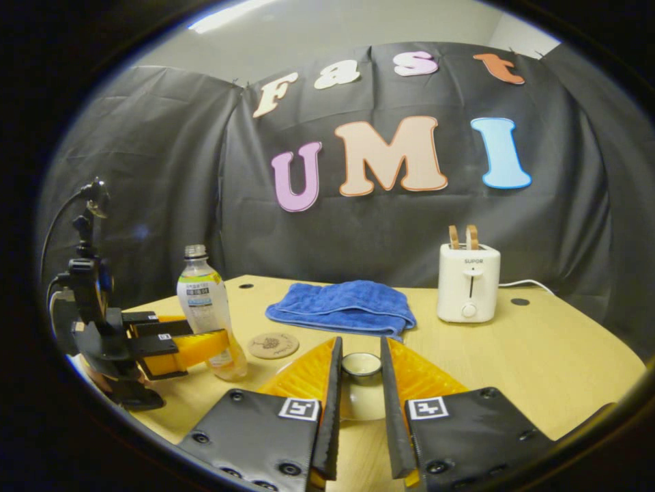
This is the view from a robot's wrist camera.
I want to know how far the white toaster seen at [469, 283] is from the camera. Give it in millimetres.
Approx. 349 millimeters
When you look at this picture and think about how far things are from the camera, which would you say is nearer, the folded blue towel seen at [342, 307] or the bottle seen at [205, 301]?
The bottle
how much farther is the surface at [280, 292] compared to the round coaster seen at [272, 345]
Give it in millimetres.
Approx. 359 millimeters
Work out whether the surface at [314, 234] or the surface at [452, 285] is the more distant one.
The surface at [314, 234]
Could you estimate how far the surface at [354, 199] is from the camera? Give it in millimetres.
Approx. 765 millimeters
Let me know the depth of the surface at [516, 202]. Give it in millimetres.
Approx. 471 millimeters
